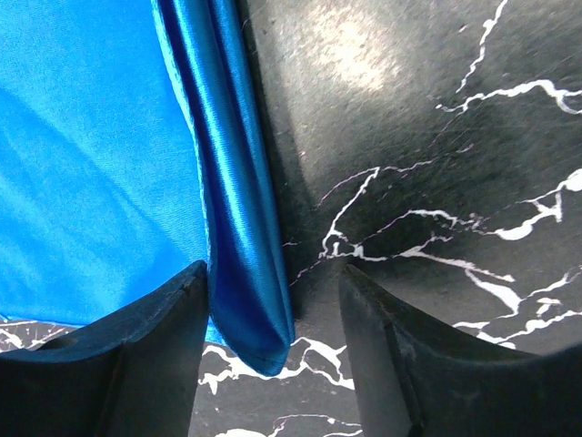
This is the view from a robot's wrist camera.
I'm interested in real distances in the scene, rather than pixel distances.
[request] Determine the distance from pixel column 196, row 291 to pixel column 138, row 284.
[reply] 8.0 centimetres
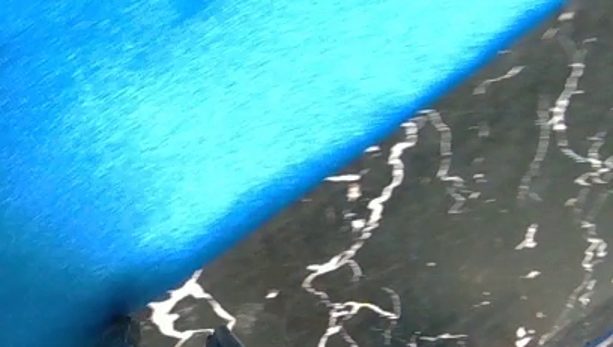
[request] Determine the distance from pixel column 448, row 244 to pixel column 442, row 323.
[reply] 5.9 centimetres
